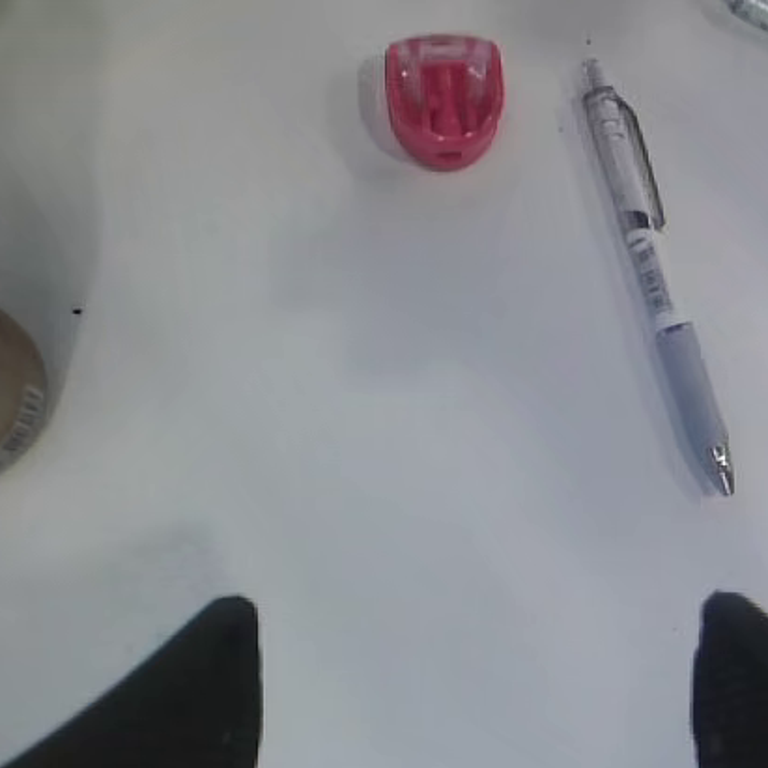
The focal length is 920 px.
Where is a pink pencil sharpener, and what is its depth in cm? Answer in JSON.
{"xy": [443, 75], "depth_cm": 28.9}
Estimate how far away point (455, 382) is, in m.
0.289
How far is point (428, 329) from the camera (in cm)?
29.1
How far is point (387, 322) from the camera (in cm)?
29.0
